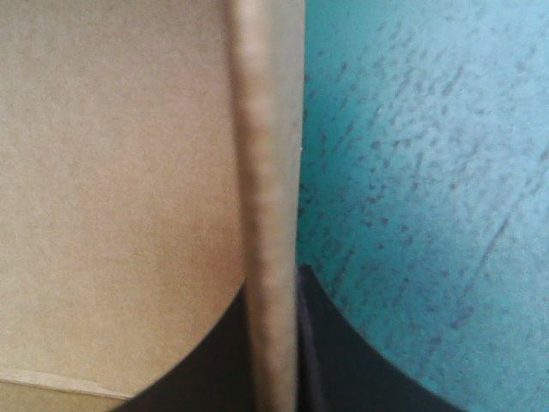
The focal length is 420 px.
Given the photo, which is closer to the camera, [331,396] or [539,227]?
[331,396]

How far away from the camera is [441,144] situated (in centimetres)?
19.2

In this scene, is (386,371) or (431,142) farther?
(431,142)

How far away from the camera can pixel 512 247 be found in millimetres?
183

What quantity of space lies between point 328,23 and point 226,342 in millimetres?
171

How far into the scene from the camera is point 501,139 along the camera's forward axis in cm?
18.5

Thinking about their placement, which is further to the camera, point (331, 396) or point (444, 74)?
point (444, 74)

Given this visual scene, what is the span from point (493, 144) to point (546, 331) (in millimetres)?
81

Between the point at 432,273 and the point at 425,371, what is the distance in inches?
1.71

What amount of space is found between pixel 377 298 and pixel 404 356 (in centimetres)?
2.8

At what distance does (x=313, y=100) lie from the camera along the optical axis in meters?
0.208

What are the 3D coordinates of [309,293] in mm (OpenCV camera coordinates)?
(9, 26, 101)

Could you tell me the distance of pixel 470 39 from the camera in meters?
0.190

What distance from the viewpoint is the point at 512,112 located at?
184 mm

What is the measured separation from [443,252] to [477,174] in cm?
3.7

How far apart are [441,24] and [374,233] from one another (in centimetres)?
10.0

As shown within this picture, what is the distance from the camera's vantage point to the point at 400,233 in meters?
0.196

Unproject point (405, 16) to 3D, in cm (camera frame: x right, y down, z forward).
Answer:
(6.1, -7.9, 19.8)

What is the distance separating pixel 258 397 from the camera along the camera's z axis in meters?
0.063

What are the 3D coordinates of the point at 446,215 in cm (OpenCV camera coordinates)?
(7.7, 1.3, 19.1)

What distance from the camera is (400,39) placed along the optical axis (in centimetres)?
19.8
